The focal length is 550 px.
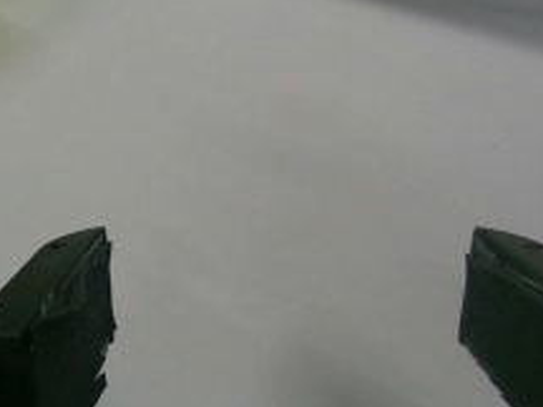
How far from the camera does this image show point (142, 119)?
19.9 cm

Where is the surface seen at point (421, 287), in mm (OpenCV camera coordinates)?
(42, 24, 154)

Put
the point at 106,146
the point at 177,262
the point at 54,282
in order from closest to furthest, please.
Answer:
the point at 54,282 < the point at 177,262 < the point at 106,146

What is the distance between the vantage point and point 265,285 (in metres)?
0.156

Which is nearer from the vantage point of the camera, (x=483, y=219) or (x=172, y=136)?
(x=483, y=219)

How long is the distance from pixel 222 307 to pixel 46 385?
86 millimetres

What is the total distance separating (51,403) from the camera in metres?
0.069

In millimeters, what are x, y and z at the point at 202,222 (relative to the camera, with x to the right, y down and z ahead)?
(-22, 6, 170)

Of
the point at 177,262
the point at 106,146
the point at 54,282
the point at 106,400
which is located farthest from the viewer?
the point at 106,146

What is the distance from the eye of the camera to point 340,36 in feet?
0.729

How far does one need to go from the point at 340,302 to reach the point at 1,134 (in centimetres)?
13.8

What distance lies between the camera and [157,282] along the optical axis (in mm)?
157

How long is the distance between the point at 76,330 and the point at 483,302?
6.6 centimetres

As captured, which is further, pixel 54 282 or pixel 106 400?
pixel 106 400

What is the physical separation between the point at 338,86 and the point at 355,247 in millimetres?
70

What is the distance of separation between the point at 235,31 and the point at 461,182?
0.111 meters

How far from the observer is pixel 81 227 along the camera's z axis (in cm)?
17.1

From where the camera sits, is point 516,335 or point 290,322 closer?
point 516,335

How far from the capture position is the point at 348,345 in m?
0.144

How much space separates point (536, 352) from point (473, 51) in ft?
0.528

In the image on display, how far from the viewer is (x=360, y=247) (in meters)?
0.163

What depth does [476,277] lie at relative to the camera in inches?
3.71

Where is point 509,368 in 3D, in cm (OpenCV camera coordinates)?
(3.7, 2.6, 8.6)
